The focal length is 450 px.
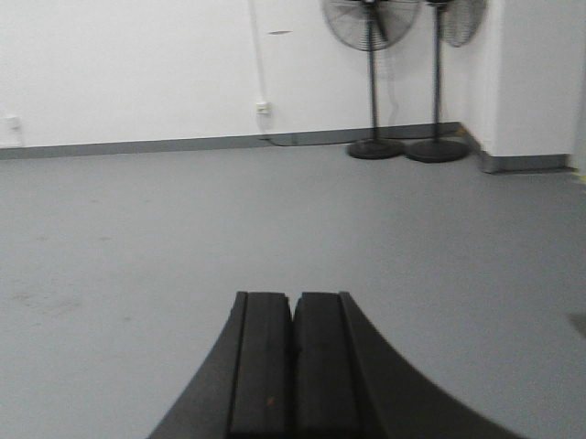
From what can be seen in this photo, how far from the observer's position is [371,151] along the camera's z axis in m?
2.999

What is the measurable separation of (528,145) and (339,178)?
1.026m

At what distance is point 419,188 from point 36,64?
2.997 m

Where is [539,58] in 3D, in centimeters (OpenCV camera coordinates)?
(121.8, -72.0, 225.2)

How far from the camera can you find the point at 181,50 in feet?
10.683

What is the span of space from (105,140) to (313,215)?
2190mm

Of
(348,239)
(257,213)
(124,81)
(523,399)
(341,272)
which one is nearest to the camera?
(523,399)

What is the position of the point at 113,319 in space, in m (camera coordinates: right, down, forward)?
(-0.648, 0.419, 1.657)

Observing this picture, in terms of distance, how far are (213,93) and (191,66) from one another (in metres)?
0.242

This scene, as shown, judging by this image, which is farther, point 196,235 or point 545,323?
point 196,235

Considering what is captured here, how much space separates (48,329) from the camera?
1646 mm

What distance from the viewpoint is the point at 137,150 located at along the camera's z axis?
364.0cm

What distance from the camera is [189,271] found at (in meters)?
1.910

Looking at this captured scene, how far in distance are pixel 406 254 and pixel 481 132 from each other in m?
1.200

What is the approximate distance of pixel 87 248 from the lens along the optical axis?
220.5 cm

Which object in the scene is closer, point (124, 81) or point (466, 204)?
point (466, 204)

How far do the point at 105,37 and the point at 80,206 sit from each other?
1.354 m

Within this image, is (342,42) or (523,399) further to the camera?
(342,42)

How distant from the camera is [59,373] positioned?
1.425 meters

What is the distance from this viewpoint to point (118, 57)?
3.349 meters

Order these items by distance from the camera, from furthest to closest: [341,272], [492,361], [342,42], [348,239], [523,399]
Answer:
[342,42] → [348,239] → [341,272] → [492,361] → [523,399]

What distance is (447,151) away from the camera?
2.839 meters

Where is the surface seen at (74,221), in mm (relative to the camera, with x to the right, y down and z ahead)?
(-1206, 96, 2525)
